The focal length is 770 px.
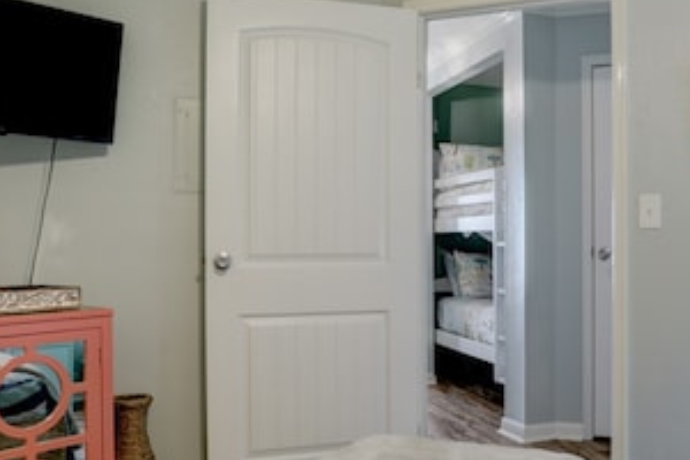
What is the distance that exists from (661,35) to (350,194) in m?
1.32

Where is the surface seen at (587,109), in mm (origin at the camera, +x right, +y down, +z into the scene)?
(1322, -660, 4057)

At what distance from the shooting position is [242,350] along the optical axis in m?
3.00

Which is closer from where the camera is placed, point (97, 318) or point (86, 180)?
point (97, 318)

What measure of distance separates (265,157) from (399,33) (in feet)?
2.41

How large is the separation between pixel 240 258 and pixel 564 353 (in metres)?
1.97

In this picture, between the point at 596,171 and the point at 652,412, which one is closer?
the point at 652,412

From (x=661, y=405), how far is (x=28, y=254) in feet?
7.64

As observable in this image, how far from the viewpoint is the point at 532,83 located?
4.08 m

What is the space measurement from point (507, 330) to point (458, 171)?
1882 mm

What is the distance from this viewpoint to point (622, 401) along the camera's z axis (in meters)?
2.73

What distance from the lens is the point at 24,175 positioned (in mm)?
2978

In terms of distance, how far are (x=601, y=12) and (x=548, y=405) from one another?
2132mm

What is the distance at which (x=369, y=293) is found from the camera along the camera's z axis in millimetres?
3091

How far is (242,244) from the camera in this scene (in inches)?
118

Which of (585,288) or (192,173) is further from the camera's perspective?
(585,288)

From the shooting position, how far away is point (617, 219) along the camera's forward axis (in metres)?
2.74

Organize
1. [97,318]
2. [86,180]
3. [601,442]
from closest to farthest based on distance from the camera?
[97,318] < [86,180] < [601,442]

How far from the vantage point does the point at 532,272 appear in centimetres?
407

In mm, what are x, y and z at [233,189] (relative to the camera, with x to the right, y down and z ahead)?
(-395, -150, 2991)

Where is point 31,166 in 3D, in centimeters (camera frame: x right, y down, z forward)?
(-108, -22, 298)

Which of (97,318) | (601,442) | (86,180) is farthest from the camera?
(601,442)

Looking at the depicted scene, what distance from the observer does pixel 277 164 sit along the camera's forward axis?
3.03 metres
